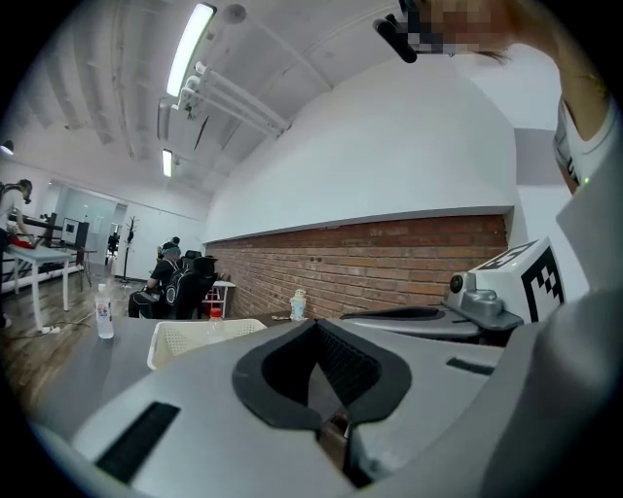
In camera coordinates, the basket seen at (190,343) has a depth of 36.7cm.
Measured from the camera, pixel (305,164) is 118.9cm away.
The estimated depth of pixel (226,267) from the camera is 235.8cm.
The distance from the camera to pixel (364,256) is 84.7cm.
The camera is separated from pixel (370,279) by 79.9cm.
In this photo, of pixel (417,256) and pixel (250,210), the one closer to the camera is pixel (417,256).
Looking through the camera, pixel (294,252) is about 125.0cm away.
